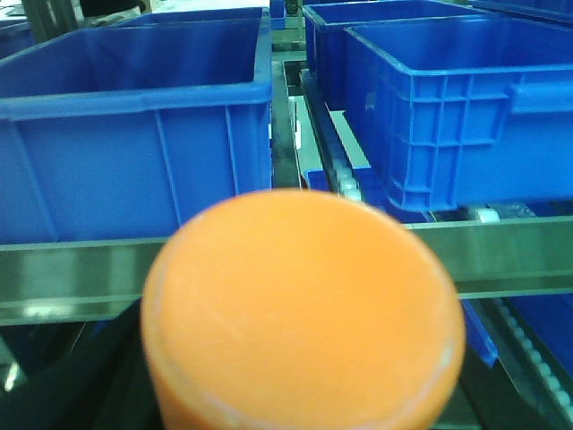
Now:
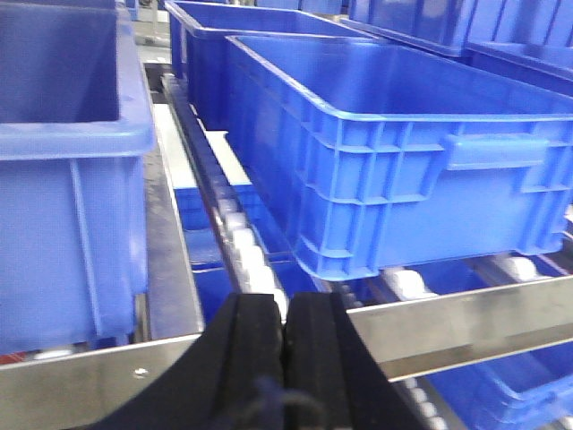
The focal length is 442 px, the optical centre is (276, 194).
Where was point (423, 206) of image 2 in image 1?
[495, 149]
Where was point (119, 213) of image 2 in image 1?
[252, 143]
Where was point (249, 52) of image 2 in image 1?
[358, 37]
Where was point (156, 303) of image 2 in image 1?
hidden
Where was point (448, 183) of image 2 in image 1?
[518, 127]
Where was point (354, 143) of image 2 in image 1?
[425, 95]
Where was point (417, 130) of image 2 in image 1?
[482, 81]
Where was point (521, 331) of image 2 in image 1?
out of view
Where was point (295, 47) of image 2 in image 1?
[406, 31]
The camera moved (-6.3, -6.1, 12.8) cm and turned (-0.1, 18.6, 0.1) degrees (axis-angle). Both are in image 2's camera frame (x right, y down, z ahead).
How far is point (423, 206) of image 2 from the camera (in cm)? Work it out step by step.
Match in image 1: (495, 149)
Lens distortion: small
Corrected for the turn = (495, 149) rotated by (0.1, -18.6, -0.1) degrees = (336, 152)
Shift in x = 336 − 423 = -87 px
Pixels from centre = 336 − 276 = 60 px
Depth = (focal length × move right − pixels from centre × move ahead) / shift = (442 × (-6.3) − 60 × 12.8) / (-87) = (-2784.6 − 768) / (-87) = -3552.6 / (-87) = 40.8 cm
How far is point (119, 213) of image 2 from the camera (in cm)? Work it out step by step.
Match in image 1: (252, 143)
Lens distortion: small
Corrected for the turn = (252, 143) rotated by (0.1, -18.6, -0.1) degrees = (100, 139)
Shift in y = 139 − 213 = -74 px
Pixels from centre = 139 − 194 = -55 px
Depth = (focal length × move down − pixels from centre × move ahead) / shift = (442 × (-6.1) − (-55) × 12.8) / (-74) = (-2696.2 − (-704)) / (-74) = -1992.2 / (-74) = 26.9 cm
